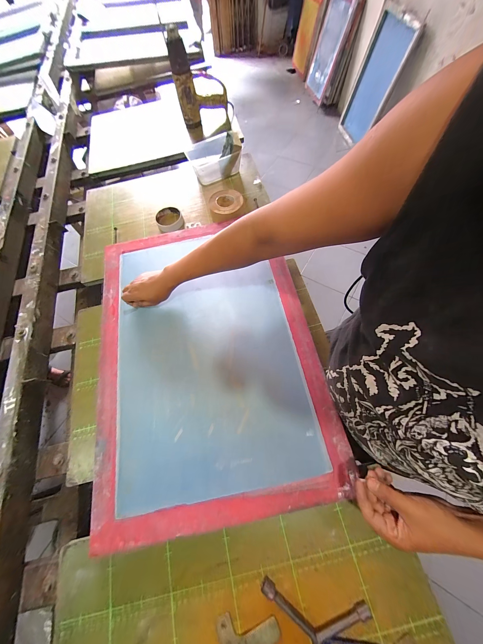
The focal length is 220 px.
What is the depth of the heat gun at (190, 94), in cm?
80.9
